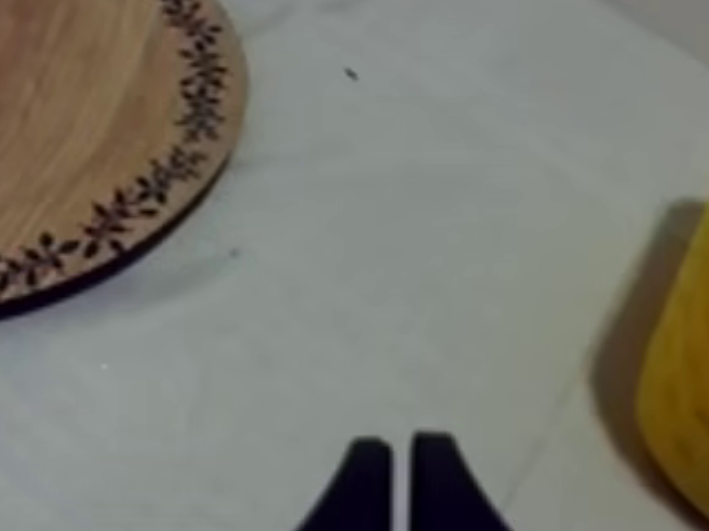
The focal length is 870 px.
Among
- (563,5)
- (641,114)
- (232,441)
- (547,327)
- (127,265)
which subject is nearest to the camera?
(232,441)

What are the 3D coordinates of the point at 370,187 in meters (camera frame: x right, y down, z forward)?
(0.007, -0.036, 0.399)

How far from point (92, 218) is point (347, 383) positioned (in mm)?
118

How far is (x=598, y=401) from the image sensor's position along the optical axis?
1.167 ft

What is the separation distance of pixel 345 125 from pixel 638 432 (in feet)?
0.66

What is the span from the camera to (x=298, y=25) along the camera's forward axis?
467 mm

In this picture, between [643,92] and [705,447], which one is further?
[643,92]

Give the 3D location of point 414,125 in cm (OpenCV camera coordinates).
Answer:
(3.0, -7.2, 43.9)

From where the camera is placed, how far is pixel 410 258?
1.236 ft

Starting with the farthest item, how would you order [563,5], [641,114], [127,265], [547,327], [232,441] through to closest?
1. [563,5]
2. [641,114]
3. [547,327]
4. [127,265]
5. [232,441]

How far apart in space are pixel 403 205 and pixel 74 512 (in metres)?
0.21

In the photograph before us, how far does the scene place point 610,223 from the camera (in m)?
0.44

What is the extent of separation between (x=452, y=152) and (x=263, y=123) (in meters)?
0.10

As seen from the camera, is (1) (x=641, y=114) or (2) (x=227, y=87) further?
(1) (x=641, y=114)

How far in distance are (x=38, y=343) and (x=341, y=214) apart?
0.15m

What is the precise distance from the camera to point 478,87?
0.48 metres

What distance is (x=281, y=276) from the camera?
34.8 cm

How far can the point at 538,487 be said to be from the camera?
31.7 centimetres

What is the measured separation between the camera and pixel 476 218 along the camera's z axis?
0.41 metres

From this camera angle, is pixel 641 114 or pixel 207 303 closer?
pixel 207 303

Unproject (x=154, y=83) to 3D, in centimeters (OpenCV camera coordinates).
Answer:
(-9.5, -8.5, 39.3)

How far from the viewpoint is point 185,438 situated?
28.9cm

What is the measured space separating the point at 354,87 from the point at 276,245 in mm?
123
